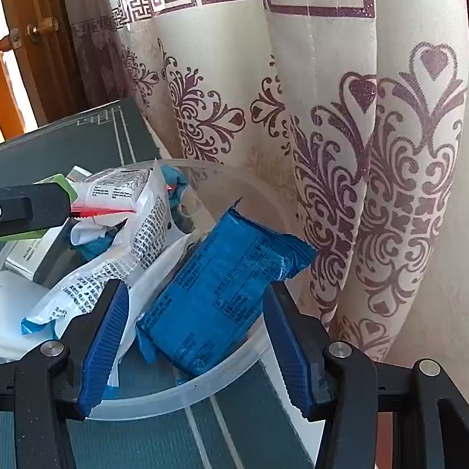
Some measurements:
<question>How wide is the blue packet @ [212, 302] where the fingers would close on it, in inches? Leave out the unit.</question>
<answer>1.8</answer>
<question>What's the range from the camera to the blue packet @ [212, 302], in inches? Leave out the unit.</question>
<answer>5.9</answer>
